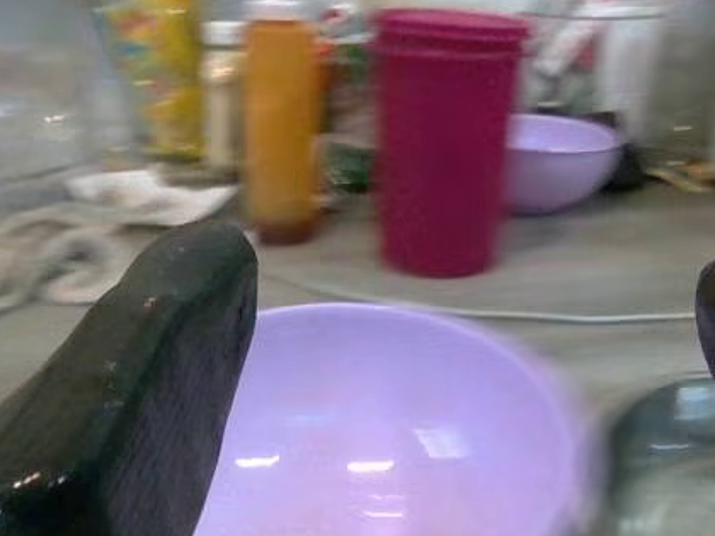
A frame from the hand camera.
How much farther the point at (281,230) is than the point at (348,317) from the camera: 21.8 cm.
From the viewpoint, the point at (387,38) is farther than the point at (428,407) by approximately 13.8 cm.
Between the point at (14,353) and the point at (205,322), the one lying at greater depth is the point at (14,353).
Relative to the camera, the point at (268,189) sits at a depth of 48.2 cm.
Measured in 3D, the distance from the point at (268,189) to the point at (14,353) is 18.4 cm.
